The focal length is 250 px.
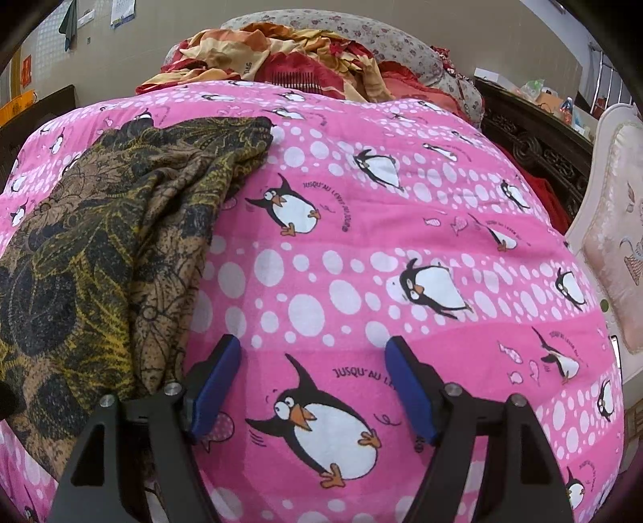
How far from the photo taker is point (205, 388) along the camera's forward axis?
0.240 ft

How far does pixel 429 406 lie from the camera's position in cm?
6.5

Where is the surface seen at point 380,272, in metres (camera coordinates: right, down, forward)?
(0.042, -0.001, 0.147)

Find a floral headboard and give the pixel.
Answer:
(361, 36)

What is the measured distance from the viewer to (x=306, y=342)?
0.113m

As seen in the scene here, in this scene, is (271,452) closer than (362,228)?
Yes

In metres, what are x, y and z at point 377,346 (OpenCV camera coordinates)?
(0.032, 0.035, 0.113)

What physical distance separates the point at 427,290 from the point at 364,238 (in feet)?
0.178

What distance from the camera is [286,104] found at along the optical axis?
0.255 metres

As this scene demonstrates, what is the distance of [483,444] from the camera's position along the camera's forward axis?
7.5cm

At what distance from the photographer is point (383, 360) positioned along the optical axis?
108 mm

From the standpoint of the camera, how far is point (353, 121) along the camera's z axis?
9.08 inches

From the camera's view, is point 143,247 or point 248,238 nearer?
point 143,247

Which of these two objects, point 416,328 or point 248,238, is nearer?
point 416,328

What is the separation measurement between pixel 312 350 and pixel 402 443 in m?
0.060

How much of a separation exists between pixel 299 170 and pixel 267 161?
0.029 m

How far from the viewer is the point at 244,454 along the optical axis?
75 millimetres

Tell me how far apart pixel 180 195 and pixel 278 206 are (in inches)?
2.70
